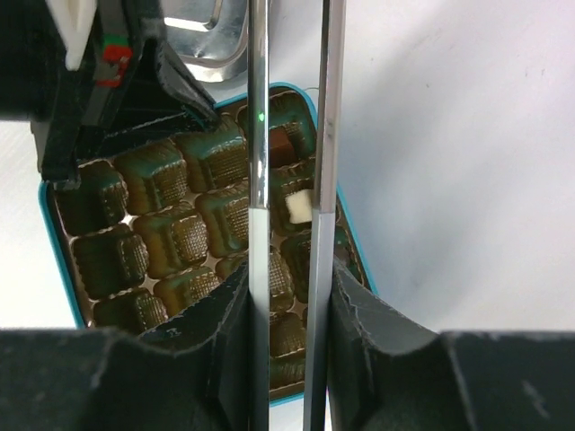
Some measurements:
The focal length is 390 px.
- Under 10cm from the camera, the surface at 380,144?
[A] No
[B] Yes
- A
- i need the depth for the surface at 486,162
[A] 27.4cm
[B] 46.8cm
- A
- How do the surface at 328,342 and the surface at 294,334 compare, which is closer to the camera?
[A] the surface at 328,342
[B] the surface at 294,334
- A
